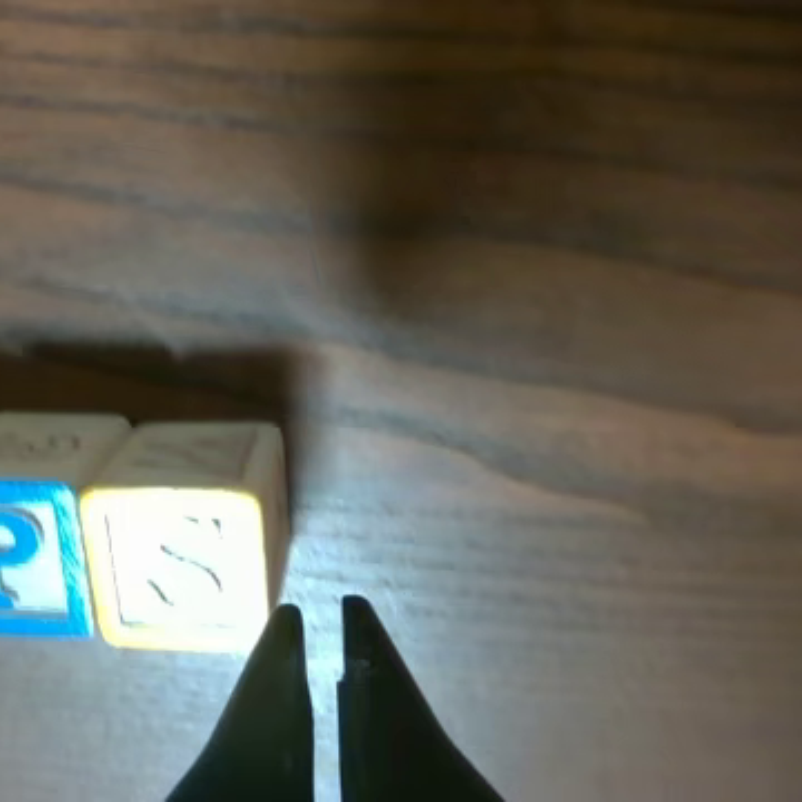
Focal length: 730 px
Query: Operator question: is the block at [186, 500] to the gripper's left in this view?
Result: Yes.
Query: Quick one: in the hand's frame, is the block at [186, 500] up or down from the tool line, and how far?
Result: Up 8mm.
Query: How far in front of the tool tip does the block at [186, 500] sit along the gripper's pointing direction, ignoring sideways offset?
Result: Approx. 26mm.
